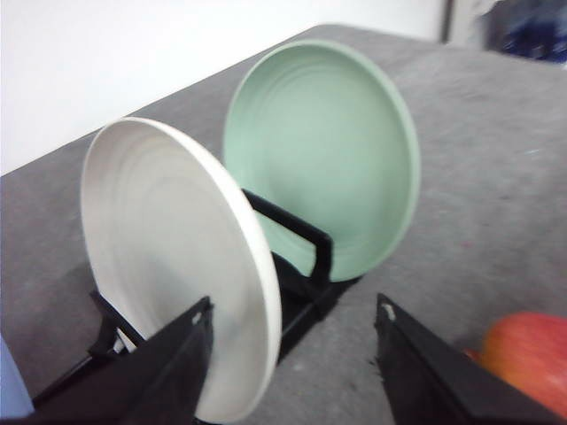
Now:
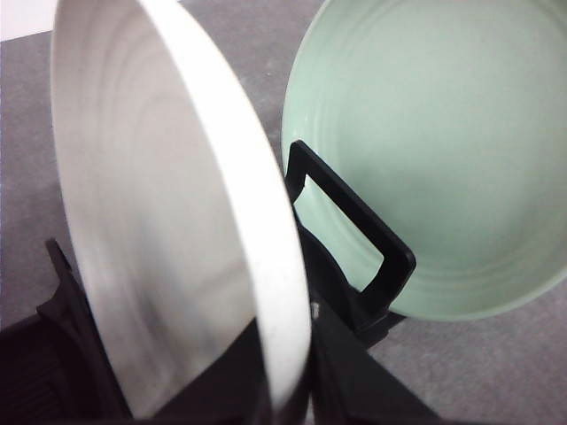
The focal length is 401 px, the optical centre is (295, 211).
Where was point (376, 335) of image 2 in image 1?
[329, 304]
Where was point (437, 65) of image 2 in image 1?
[312, 119]
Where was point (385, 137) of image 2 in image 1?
[297, 171]
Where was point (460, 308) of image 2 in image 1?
[369, 262]
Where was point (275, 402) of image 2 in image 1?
moved
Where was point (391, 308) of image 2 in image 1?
[330, 280]
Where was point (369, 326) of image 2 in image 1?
[320, 295]
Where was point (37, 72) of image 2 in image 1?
[27, 196]
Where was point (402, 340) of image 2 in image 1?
[349, 303]
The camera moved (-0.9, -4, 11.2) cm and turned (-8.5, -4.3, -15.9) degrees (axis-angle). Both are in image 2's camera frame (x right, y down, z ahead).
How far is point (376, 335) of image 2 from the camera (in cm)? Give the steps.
Same point in image 1: (329, 304)
Lens distortion: small
Without the rotation = (329, 304) rotated by (8.5, 4.3, 15.9) degrees = (340, 254)
Parallax in y = 254 − 335 = -81 px
Pixels from centre = 254 − 211 = 43 px
Depth = (focal length × move down − pixels from centre × move ahead) / parallax = (401 × (-4) − 43 × 11.2) / (-81) = (-1604 − 481.6) / (-81) = -2085.6 / (-81) = 25.7 cm
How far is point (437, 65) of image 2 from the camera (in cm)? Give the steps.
Same point in image 1: (312, 119)
Lens distortion: small
Without the rotation = (312, 119) rotated by (8.5, 4.3, 15.9) degrees = (378, 66)
Parallax in x = 378 − 437 = -59 px
Pixels from centre = 378 − 295 = 83 px
Depth = (focal length × move right − pixels from centre × move ahead) / parallax = (401 × (-0.9) − 83 × 11.2) / (-59) = (-360.9 − 929.6) / (-59) = -1290.5 / (-59) = 21.9 cm
